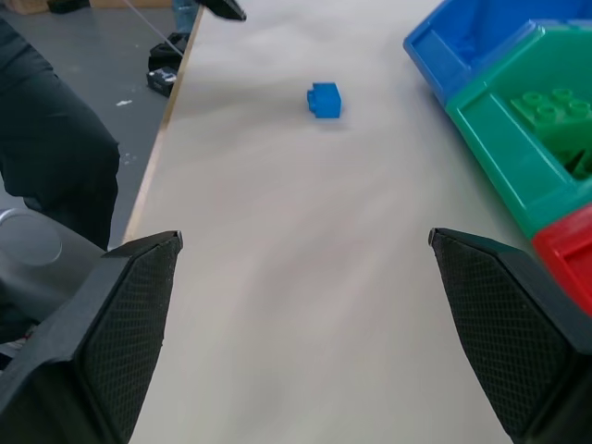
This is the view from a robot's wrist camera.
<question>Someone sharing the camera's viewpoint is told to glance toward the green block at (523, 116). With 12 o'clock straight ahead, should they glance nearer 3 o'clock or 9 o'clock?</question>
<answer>3 o'clock.</answer>
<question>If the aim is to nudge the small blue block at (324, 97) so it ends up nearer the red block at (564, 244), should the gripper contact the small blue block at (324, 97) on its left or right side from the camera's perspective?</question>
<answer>Left.</answer>
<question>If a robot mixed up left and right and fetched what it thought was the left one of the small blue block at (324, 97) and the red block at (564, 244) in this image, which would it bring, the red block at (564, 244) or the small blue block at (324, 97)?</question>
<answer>The red block.</answer>
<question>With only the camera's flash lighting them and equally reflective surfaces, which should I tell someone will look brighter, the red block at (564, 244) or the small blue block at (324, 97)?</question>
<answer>The red block.</answer>
